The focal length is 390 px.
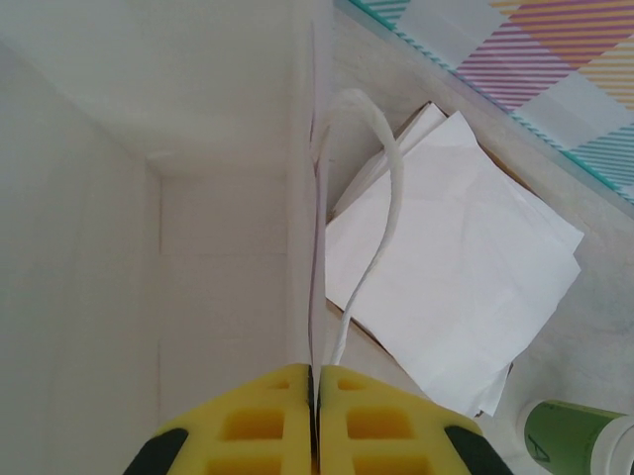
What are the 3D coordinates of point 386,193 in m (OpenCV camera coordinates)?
(0.065, -0.039, 0.333)

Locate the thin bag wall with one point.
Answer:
(315, 297)

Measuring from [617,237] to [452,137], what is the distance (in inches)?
11.03

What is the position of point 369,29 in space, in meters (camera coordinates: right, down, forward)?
(0.066, -0.240, 0.441)

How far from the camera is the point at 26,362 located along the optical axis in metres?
0.183

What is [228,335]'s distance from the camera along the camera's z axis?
328mm

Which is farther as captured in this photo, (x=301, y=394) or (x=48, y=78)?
(x=48, y=78)

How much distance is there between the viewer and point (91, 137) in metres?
0.237

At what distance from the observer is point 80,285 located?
0.732 ft

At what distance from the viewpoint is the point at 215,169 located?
0.327 metres

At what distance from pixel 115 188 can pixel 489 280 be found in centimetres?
31.1

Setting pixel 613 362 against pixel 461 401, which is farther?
pixel 613 362

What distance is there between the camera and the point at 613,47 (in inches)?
13.75

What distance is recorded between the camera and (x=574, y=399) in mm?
420

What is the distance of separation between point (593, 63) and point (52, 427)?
511 millimetres

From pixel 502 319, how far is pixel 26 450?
13.57 inches

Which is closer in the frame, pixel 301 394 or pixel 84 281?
pixel 301 394

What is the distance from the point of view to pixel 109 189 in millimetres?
255
